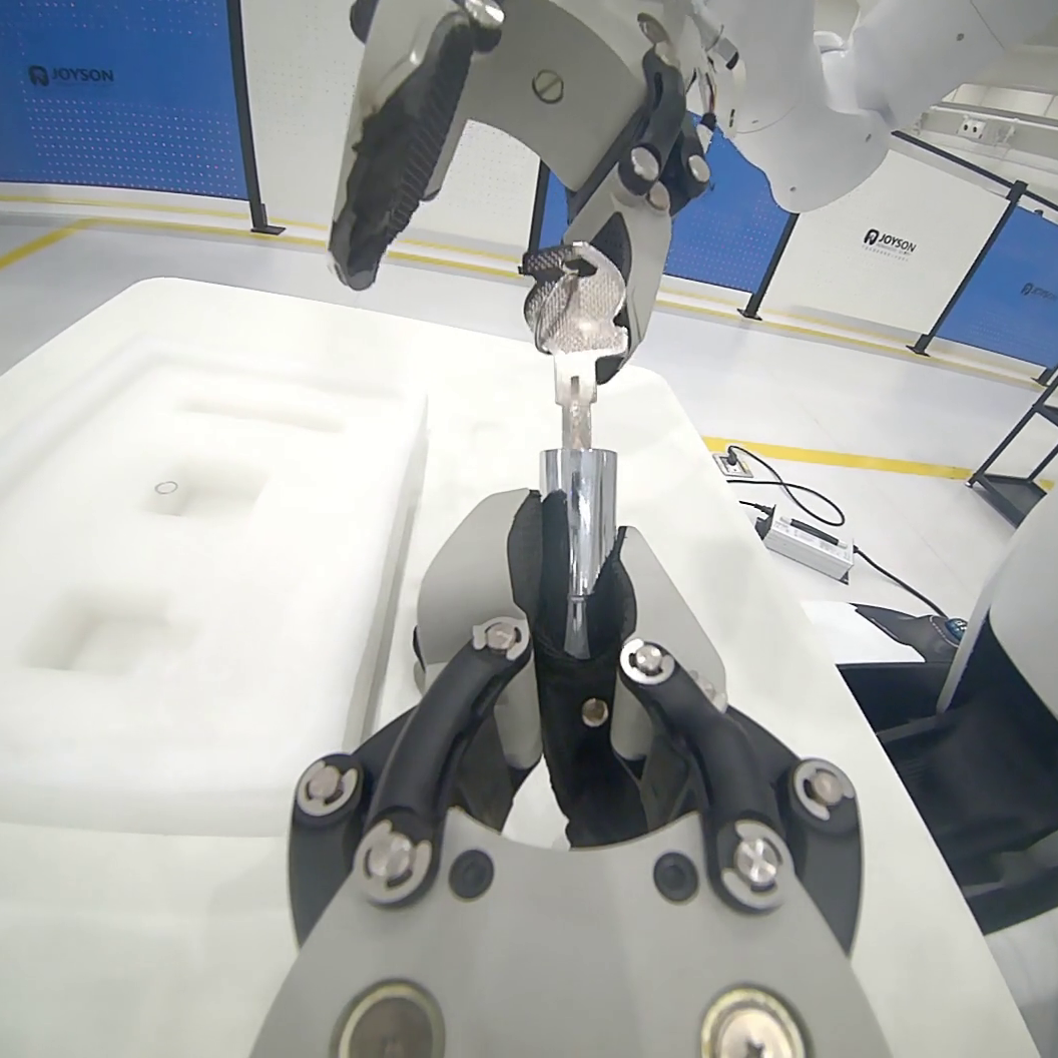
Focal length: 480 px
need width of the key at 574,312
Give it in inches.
1.0 in
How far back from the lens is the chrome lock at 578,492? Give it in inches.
4.3 in
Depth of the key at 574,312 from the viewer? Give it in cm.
11.6 cm
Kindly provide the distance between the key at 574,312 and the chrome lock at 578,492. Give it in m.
0.045 m
